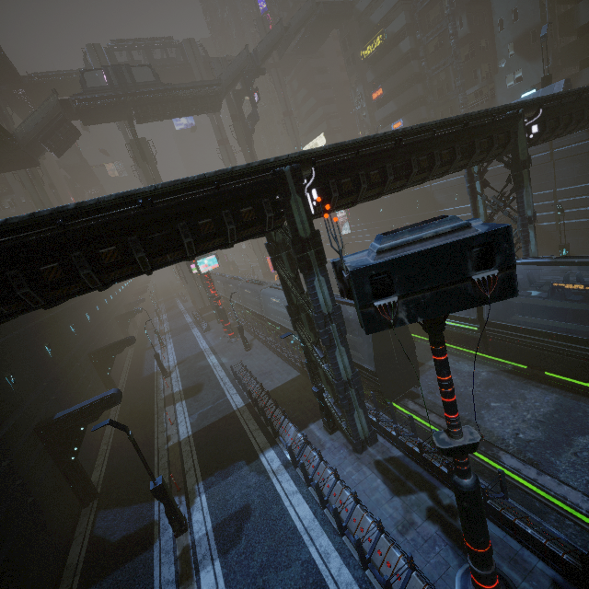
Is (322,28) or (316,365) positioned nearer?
(316,365)

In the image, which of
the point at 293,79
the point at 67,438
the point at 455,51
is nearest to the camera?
the point at 67,438

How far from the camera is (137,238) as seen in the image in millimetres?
7941

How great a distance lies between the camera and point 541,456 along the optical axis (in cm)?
1151

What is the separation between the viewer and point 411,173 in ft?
39.1

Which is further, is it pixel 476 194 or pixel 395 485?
pixel 476 194

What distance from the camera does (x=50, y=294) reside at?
759 centimetres

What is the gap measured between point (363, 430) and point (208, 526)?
24.0ft

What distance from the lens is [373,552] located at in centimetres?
881

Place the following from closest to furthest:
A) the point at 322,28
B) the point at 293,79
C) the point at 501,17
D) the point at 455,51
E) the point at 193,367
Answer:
1. the point at 193,367
2. the point at 501,17
3. the point at 455,51
4. the point at 322,28
5. the point at 293,79

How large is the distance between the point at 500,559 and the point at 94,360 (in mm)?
27924

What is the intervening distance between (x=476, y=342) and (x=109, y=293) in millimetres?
48439

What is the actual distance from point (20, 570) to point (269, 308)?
21793 mm

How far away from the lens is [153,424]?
20.4 m

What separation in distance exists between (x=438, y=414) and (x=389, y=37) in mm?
52217

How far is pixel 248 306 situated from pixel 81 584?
27.6 metres

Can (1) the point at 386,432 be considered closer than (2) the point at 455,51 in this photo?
Yes

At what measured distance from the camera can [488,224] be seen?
5.11 meters

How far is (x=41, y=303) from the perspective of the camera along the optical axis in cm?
756

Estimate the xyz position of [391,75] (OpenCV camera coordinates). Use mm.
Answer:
(14867, -33609, 45094)

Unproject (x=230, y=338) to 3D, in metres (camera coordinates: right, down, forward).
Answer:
(-6.85, 4.68, 31.55)

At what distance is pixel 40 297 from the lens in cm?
751

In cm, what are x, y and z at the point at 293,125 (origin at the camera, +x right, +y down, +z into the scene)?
(-29, -3570, 6225)
